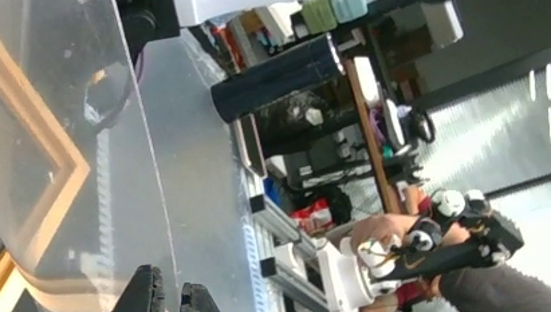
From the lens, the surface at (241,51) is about 1076 millimetres away.
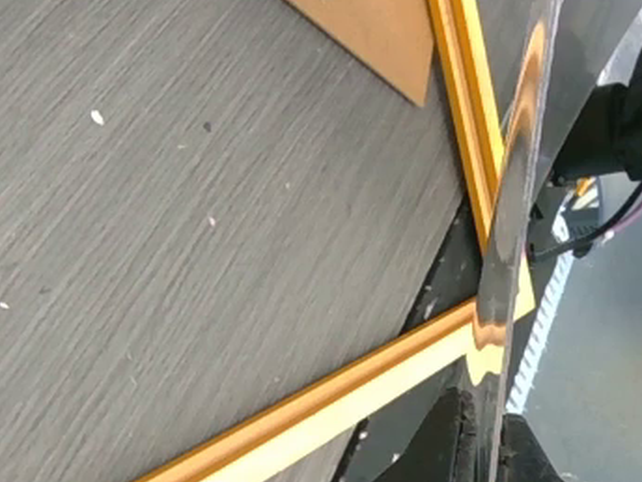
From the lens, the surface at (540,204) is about 562 millimetres away.
